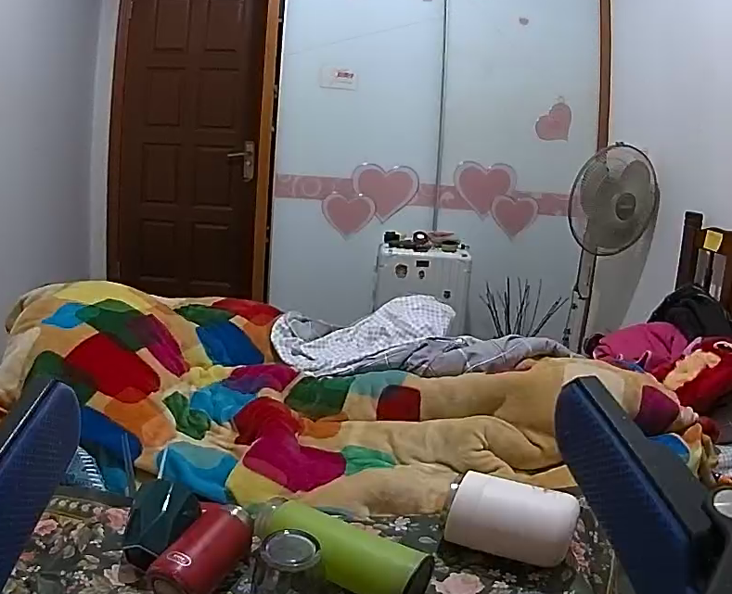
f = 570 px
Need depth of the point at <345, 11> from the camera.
2.23 m
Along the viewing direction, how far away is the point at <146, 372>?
1.00 m
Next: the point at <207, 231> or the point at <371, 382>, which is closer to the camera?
the point at <371, 382>
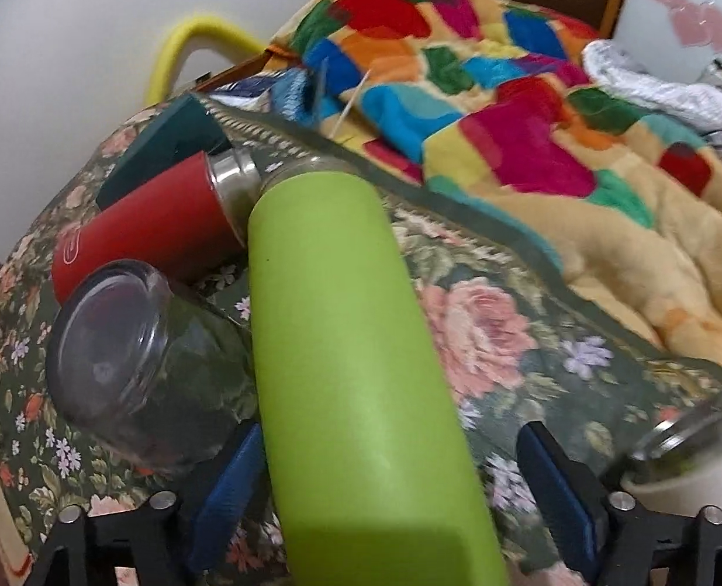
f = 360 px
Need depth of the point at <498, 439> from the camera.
0.15 m
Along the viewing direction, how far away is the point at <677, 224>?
0.32 m
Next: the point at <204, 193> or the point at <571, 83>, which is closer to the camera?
the point at <204, 193>
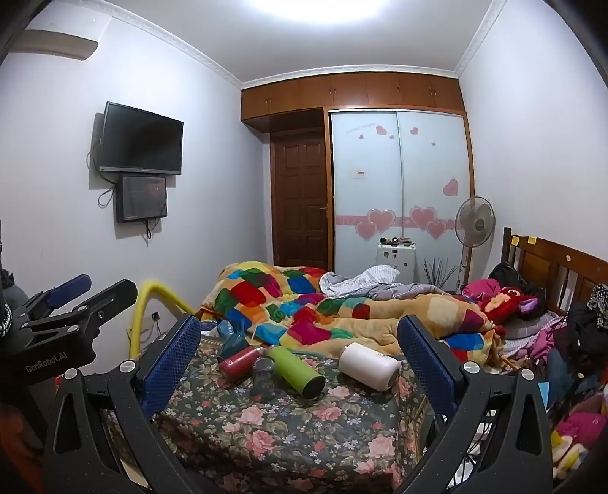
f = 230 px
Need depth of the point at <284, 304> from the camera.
1.17 m
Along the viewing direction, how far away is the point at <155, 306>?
1.47 m
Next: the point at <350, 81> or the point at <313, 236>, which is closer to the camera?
the point at <350, 81>
